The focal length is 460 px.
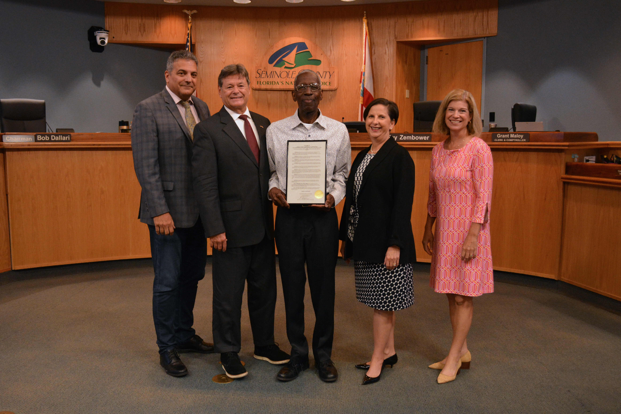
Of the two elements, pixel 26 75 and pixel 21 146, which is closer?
pixel 21 146

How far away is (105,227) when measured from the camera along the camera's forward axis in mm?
4328

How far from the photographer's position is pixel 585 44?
6211mm

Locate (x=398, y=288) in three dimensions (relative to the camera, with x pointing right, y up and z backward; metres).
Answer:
(0.43, -0.40, -2.21)

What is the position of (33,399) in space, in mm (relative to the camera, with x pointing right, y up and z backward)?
(-1304, -909, -2146)

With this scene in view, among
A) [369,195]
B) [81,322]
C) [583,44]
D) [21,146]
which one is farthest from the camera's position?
[583,44]

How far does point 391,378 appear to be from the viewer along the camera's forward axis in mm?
2367

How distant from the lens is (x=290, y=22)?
23.6 feet

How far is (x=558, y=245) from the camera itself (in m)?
3.67

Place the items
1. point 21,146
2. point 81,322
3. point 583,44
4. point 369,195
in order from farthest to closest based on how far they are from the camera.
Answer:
point 583,44, point 21,146, point 81,322, point 369,195

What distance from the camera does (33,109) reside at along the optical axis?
5.22 m

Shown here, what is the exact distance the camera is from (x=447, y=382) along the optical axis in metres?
2.32

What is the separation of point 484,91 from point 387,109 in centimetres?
561

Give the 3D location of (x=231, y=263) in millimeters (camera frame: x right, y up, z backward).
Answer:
(-400, -287, -2320)

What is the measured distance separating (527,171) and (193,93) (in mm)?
2767

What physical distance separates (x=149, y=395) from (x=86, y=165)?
2.74 metres

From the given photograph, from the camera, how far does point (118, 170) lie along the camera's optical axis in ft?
14.1

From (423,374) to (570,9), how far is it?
19.9 ft

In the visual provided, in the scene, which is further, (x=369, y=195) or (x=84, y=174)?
(x=84, y=174)

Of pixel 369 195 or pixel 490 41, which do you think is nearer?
pixel 369 195

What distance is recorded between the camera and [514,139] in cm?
382

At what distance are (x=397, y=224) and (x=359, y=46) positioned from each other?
568 cm

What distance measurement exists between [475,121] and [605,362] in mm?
1556
